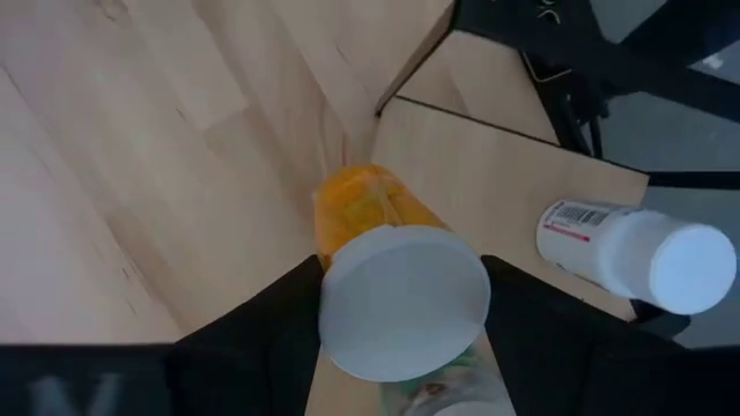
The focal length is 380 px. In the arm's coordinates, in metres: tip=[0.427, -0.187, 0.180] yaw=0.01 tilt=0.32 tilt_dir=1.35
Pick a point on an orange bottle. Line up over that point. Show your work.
Orange bottle: pixel (375, 222)
Going straight down, the gripper lands at: (407, 276)
Offset right in the picture ~ -0.010 m
Offset up in the picture ~ 0.016 m
Picture right, in the arm's axes = (cos(yaw), sin(yaw)) = (cos(0.01), sin(0.01)) = (1.000, 0.010)
Picture up, in the arm's axes = (-sin(yaw), cos(yaw)) = (-0.010, 1.000)
Move = offset right * picture right + offset up * picture up = -0.010 * (1.000, 0.010) + 0.016 * (-0.010, 1.000) = (-0.010, 0.016) m
Goal = tip + move = (0.427, -0.187) + (-0.010, 0.016) = (0.417, -0.171) m
Distance to move = sqrt((-0.010)**2 + 0.016**2) = 0.019 m
Lined up before the move (within 0.02 m)? 0.019 < 0.02, so yes
